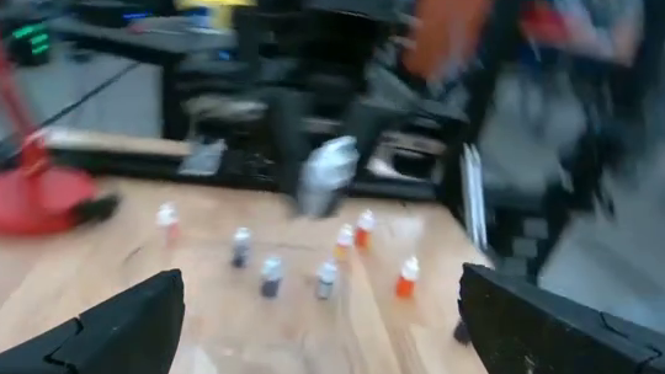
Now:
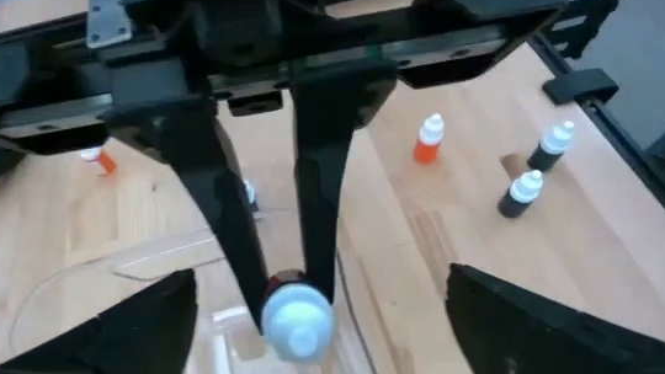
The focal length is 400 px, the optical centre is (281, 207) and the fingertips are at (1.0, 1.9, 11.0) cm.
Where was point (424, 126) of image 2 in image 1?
[405, 265]
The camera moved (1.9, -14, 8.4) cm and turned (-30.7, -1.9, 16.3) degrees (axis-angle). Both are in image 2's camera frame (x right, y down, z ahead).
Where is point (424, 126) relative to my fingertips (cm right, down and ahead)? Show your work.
Match in image 1: (405, 265)
Lens distortion: small
With the camera's turn undone = (405, 265) rotated by (30.7, 1.9, -16.3) degrees = (412, -1)
Shift in y = -1 − 126 = -127 px
Pixels from centre = -1 − 207 = -208 px
Depth = (focal length × move down − pixels from centre × move ahead) / shift = (400 × (-14) − (-208) × 8.4) / (-127) = (-5600 − (-1747.2)) / (-127) = -3852.8 / (-127) = 30.3 cm
Right of the camera = (x − centre x) × depth / focal length = (424 − 281) × 30.3 / 400 = 10.8 cm
Down from the camera = (y − centre y) × depth / focal length = (126 − 207) × 30.3 / 400 = -6.1 cm
From the fingertips = (right, down, depth) − fingertips = (10.8, -6.1, 30.3) − (1.0, 1.9, 11.0) = (9.8, -8.0, 19.3) cm
Between the fingers? no
